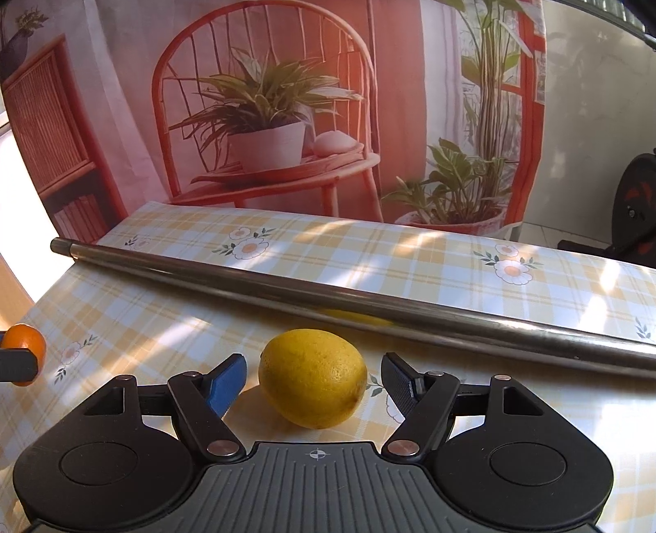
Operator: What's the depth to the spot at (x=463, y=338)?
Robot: 18.2 cm
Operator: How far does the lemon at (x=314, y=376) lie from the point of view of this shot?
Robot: 14.9 cm
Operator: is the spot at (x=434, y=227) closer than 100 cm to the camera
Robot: yep
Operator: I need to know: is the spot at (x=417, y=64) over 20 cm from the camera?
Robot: yep
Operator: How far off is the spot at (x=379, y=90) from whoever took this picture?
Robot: 49.0 cm
